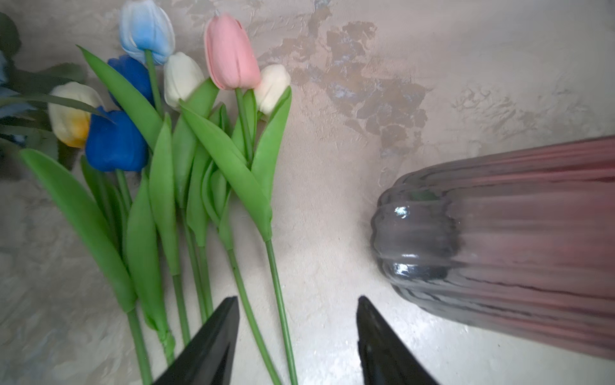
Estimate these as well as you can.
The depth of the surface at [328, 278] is 179mm.
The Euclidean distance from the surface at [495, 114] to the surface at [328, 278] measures 244mm.
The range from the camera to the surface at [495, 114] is 232mm.
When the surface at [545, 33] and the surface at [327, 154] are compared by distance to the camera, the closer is the surface at [327, 154].
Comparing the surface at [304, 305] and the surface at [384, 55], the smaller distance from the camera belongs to the surface at [304, 305].
